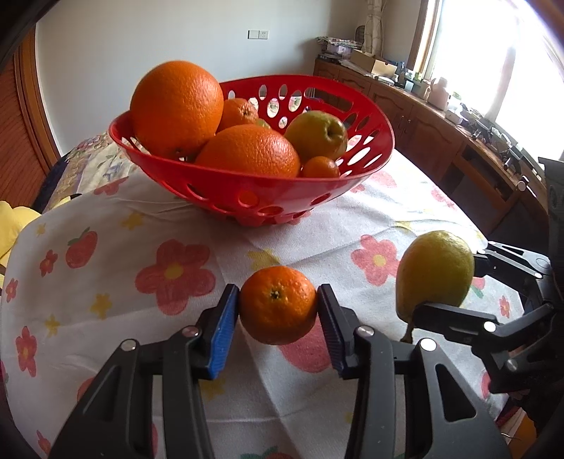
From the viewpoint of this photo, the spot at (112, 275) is fourteen centimetres away.
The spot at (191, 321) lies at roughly thirteen centimetres from the camera.
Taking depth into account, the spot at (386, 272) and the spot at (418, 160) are one hundred twenty-seven centimetres apart.
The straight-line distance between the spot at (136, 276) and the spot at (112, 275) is three centimetres.
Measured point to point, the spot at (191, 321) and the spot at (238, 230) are nine centimetres apart.
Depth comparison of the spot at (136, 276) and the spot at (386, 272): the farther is the spot at (386, 272).
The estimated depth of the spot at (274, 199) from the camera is eleven centimetres.
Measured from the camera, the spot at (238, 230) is nineteen centimetres away.
